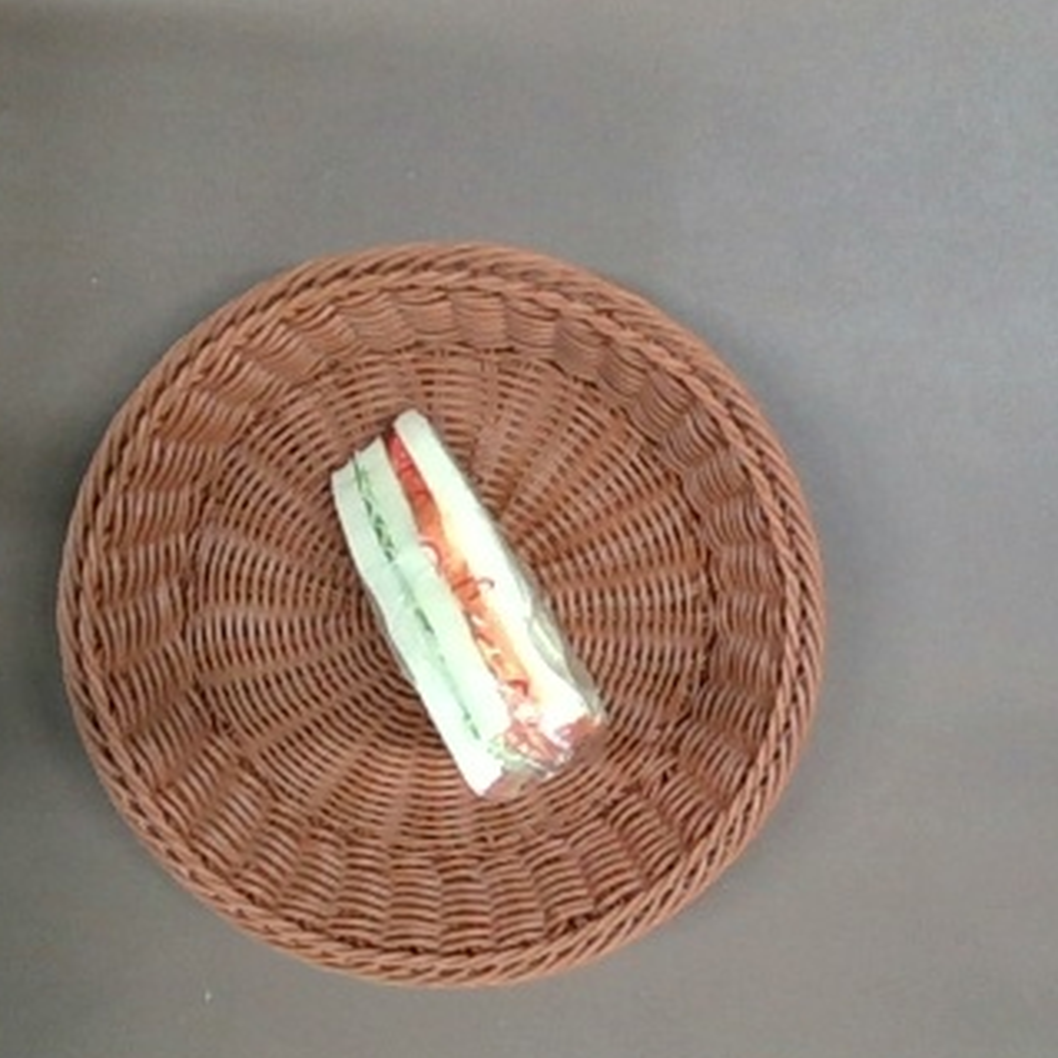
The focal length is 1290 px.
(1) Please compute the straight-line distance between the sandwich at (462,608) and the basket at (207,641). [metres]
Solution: 0.142m
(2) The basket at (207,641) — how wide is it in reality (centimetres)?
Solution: 29.5cm
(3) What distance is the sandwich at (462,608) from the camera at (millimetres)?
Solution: 454mm
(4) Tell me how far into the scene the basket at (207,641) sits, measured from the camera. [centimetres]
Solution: 54.0cm
